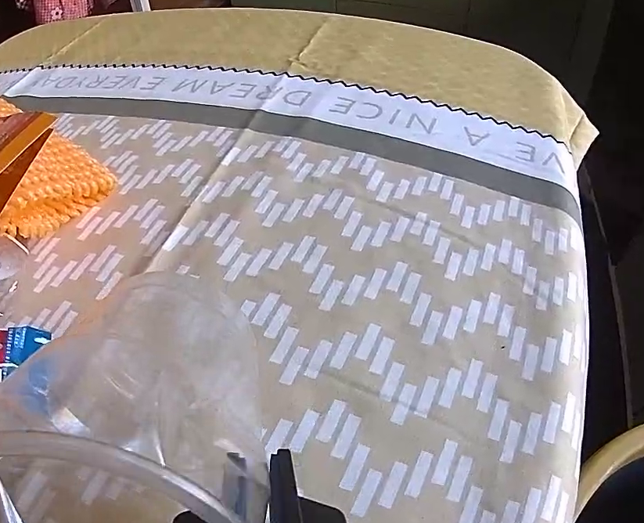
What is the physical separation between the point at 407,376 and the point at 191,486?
0.350ft

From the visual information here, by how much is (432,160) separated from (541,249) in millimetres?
75

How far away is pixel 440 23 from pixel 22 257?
5.680 feet

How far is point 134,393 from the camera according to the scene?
0.09 m

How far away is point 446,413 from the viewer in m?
0.16

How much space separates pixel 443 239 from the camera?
212 millimetres

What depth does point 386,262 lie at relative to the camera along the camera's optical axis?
203 millimetres

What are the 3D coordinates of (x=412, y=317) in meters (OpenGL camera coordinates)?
(0.035, -0.021, -0.185)

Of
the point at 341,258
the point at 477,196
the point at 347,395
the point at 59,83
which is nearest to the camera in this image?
the point at 347,395

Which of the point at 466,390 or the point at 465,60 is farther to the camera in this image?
the point at 465,60

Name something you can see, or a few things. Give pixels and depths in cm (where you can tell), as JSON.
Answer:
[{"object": "clear plastic cup", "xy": [129, 402]}, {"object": "round table", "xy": [411, 214], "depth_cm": 22.3}]

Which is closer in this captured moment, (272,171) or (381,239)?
(381,239)

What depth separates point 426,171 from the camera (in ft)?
0.80

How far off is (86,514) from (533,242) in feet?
0.72

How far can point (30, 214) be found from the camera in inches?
7.72

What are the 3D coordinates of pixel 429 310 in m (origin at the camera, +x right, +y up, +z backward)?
(0.043, -0.018, -0.187)

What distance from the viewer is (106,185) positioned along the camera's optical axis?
0.23 meters

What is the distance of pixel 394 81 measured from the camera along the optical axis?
31.0 cm
